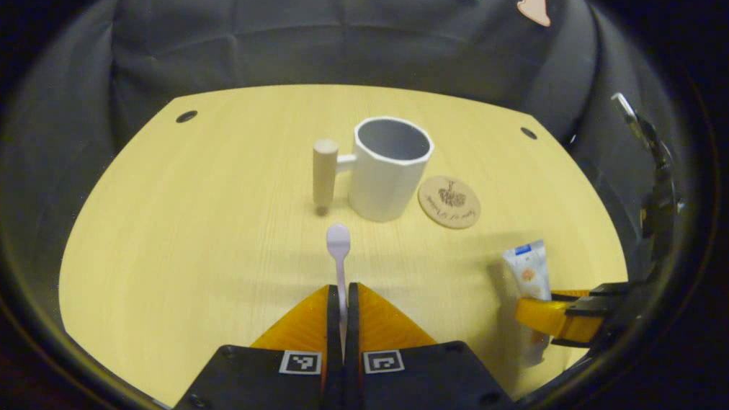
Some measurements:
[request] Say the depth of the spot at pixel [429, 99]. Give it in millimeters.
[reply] ~536 mm
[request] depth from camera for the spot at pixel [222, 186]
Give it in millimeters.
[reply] ~288 mm
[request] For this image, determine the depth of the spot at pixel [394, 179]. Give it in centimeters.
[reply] ~22.2 cm
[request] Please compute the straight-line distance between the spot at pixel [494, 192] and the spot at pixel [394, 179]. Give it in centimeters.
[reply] ~22.8 cm
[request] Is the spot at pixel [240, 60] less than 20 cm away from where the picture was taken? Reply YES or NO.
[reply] NO
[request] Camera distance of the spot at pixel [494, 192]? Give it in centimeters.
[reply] ~34.6 cm
